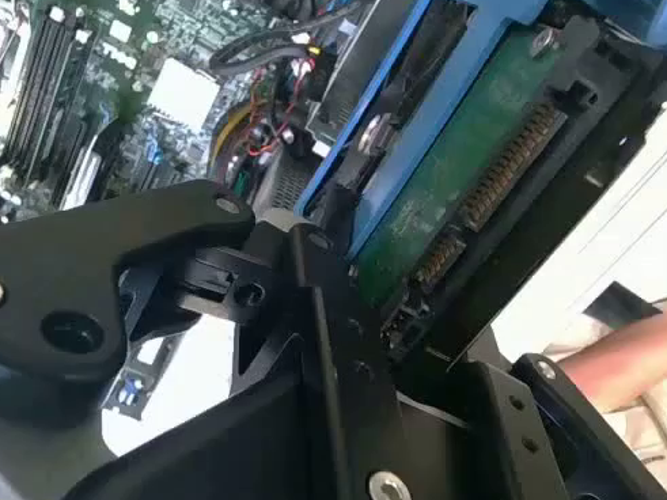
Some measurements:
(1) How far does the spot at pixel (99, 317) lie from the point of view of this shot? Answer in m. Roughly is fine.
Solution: about 0.07 m
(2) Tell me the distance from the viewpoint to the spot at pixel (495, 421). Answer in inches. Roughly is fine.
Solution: about 4 in
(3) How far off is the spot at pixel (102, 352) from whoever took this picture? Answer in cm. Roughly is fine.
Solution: about 7 cm
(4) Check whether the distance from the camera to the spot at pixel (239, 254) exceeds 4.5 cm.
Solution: yes
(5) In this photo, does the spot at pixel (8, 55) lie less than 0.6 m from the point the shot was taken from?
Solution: yes
